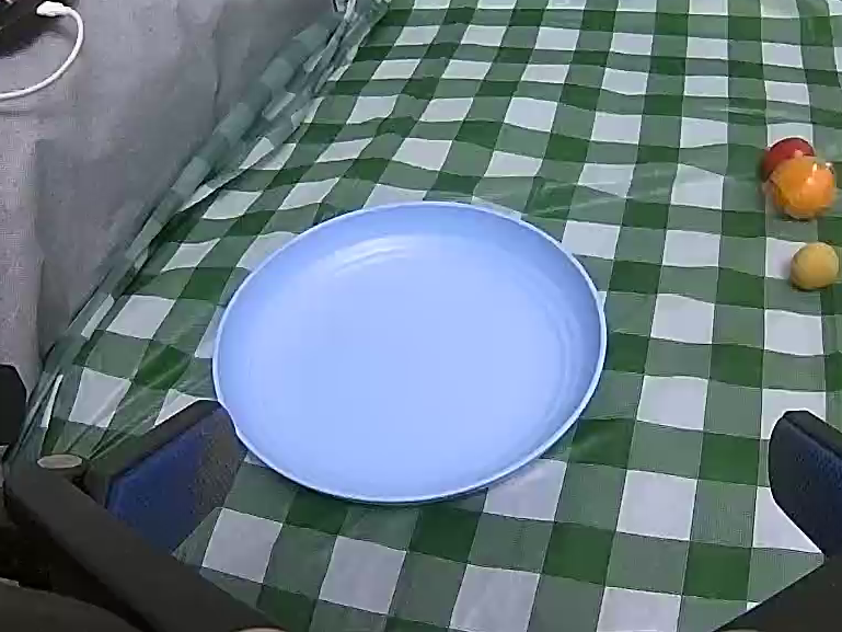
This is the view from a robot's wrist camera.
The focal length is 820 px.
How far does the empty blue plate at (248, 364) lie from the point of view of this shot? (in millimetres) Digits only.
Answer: 403
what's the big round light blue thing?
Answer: a plate
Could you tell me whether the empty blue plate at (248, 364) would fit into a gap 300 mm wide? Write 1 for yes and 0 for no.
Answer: 1
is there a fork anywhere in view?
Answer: no, there isn't
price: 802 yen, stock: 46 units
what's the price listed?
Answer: the price is 802 yen.
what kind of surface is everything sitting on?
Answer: it's all on a green and white checkered cloth.
